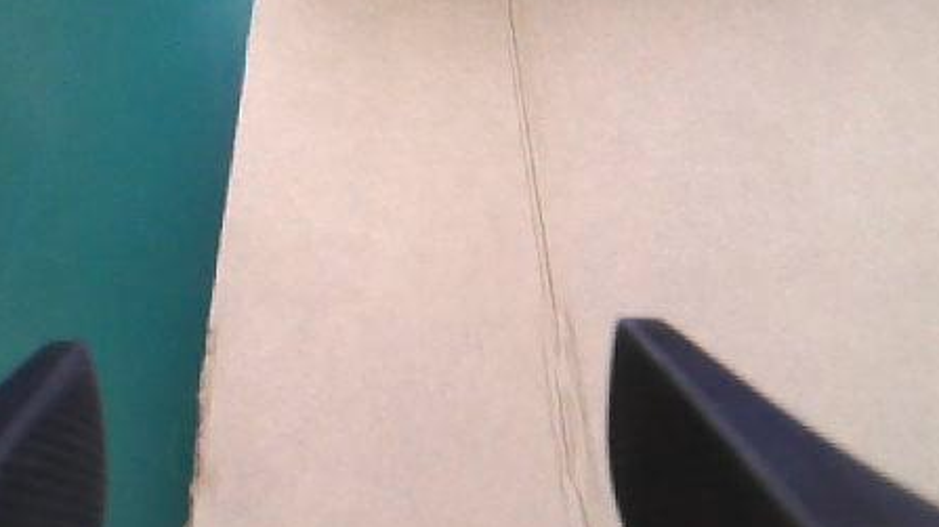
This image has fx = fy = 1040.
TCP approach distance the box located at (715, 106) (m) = 0.24
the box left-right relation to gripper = right
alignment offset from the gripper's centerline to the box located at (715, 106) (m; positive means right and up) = [0.13, -0.05]
